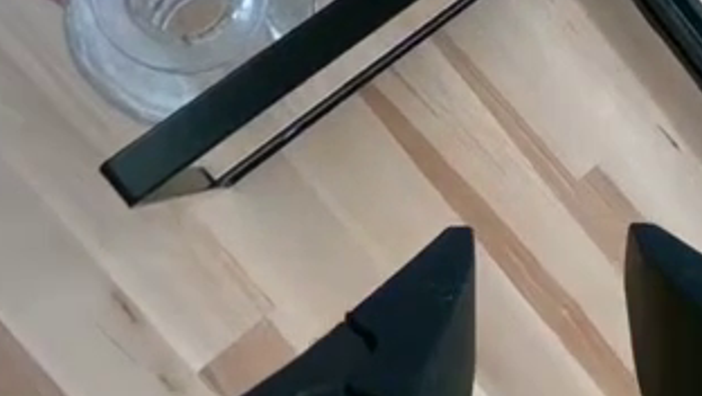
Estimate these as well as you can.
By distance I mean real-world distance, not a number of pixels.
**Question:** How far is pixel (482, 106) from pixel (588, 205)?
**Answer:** 0.073 m

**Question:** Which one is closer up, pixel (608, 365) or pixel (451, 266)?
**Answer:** pixel (451, 266)

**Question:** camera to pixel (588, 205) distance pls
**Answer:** 0.353 m

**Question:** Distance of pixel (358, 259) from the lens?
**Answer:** 0.350 m

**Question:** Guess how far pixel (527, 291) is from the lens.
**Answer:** 0.353 m

